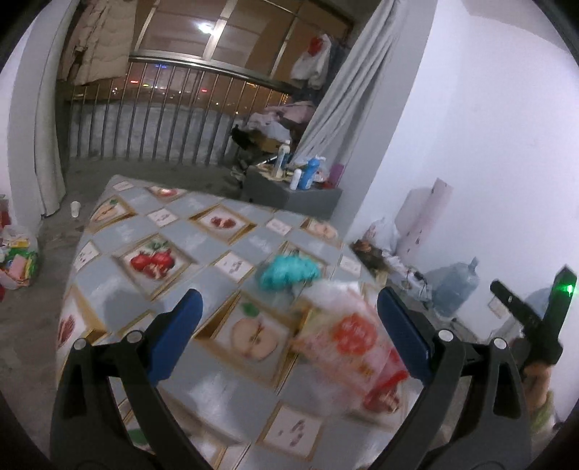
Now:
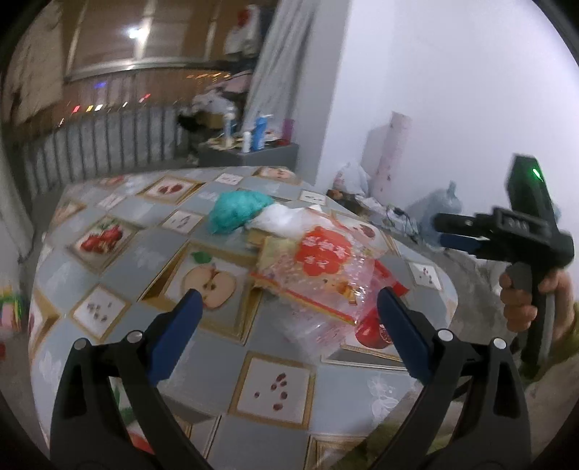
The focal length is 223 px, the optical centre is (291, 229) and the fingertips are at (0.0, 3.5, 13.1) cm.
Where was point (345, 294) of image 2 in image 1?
[363, 373]
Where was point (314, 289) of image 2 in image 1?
[341, 365]
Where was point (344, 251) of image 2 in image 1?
[371, 339]
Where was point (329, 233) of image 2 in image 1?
[363, 321]
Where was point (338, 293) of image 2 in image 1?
[359, 372]
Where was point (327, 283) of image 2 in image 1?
[352, 362]
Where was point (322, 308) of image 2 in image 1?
[344, 380]
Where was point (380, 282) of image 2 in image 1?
[391, 366]
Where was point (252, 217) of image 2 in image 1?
[300, 284]
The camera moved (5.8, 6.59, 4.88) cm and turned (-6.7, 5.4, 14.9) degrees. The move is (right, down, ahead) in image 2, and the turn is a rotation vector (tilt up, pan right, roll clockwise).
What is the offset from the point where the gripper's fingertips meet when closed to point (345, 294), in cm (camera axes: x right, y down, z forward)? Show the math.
Match in image 1: (363, 373)
Lens distortion: too large to triangulate
Depth ≈ 21.7 cm
Right of the camera ≈ 5.5 cm
Down from the camera ≈ 6.6 cm
From the fingertips = (right, down, depth) − fingertips = (5.5, 6.6, 21.7) − (0.0, 3.5, 13.1) = (5.5, 3.1, 8.6) cm
Is that point where the fingertips would close? no
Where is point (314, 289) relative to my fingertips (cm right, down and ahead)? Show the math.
Match in image 1: (341, 365)
Lens distortion: too large to triangulate
Depth ≈ 22.5 cm
Right of the camera ≈ 2.4 cm
Down from the camera ≈ 6.2 cm
From the fingertips = (right, down, depth) − fingertips = (2.4, 6.2, 22.5) − (0.0, 3.5, 13.1) = (2.4, 2.7, 9.4) cm
Is that point where the fingertips would close? no
